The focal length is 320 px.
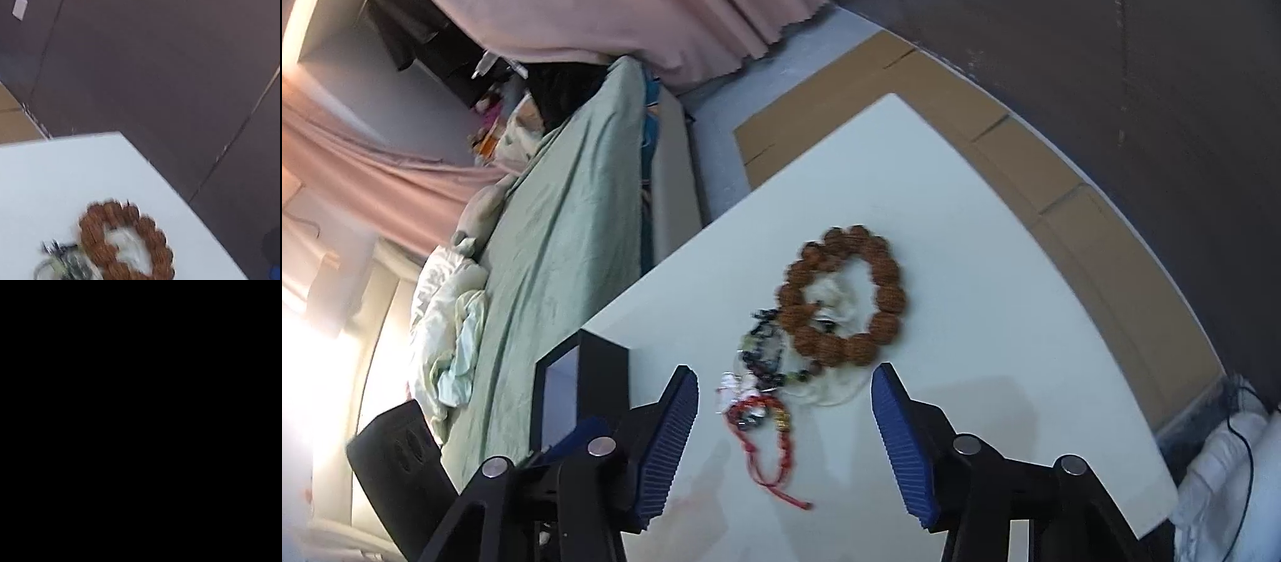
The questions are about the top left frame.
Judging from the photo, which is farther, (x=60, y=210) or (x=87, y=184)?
(x=87, y=184)

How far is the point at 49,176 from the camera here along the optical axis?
0.984 feet

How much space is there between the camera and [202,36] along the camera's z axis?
727 millimetres

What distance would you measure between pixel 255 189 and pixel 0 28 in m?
1.264

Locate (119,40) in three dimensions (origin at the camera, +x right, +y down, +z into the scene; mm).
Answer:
(-45, -287, 894)

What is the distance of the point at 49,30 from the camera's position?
110.0 cm

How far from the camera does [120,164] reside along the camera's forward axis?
14.52 inches

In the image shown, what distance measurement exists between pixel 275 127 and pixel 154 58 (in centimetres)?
35.0

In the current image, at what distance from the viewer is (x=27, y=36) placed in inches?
47.30

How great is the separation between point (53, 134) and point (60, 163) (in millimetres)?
842

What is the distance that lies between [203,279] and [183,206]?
95 mm

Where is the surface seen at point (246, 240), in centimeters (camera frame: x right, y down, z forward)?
(24.5, 20.7, 67.3)

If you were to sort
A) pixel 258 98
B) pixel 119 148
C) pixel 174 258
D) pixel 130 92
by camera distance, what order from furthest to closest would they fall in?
pixel 130 92 → pixel 258 98 → pixel 119 148 → pixel 174 258

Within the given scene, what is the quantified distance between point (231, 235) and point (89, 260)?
21.53 inches

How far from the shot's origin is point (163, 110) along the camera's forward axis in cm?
81.5

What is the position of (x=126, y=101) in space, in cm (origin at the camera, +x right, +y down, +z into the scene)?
(-3.5, -10.7, 89.4)

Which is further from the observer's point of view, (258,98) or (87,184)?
(258,98)

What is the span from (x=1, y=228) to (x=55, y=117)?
0.923 metres

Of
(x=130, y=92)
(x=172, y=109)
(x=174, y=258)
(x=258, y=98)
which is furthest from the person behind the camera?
(x=130, y=92)

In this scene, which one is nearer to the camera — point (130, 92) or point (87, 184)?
point (87, 184)

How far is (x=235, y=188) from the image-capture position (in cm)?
69.4

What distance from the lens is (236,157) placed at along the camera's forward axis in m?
0.691

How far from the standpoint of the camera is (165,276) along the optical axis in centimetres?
24.5
